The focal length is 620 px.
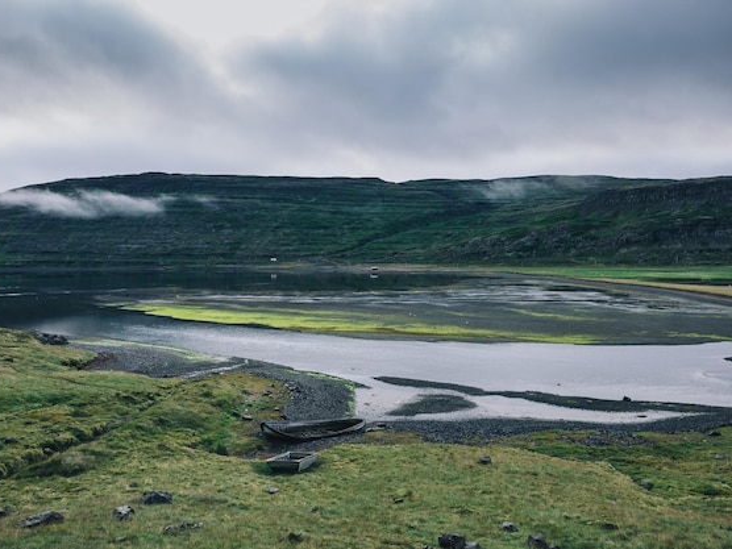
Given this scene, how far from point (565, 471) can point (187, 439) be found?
2151 cm

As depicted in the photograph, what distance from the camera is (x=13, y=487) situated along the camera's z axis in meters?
26.6

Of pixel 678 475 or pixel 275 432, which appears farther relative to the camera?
pixel 275 432

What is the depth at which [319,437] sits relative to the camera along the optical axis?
38509 mm

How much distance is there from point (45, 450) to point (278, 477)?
498 inches

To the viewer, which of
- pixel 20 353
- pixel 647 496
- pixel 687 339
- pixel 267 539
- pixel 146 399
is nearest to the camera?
pixel 267 539

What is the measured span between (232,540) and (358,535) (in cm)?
435

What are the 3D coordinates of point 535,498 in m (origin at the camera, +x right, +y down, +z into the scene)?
(6.98, 9.25, 25.56)

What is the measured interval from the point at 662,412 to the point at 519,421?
11.3 m

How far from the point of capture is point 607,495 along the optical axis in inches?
1027

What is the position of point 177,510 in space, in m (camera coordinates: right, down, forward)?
(-7.37, 9.20, 23.86)

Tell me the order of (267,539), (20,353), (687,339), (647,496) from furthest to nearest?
(687,339) → (20,353) → (647,496) → (267,539)

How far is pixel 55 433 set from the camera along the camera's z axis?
34.1 meters

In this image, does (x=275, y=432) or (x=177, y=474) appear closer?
(x=177, y=474)

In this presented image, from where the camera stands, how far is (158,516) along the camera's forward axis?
23.1 meters

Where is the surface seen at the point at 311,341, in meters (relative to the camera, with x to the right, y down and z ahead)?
(-7.10, 8.74, 79.69)

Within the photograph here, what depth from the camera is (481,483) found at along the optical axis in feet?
90.4

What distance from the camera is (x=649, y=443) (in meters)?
36.6

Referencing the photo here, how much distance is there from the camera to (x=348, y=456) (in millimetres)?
33172

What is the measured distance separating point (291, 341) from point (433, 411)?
1449 inches

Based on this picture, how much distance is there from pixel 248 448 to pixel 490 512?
17329 millimetres

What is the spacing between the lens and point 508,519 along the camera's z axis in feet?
76.5

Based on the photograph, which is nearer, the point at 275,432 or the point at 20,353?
the point at 275,432
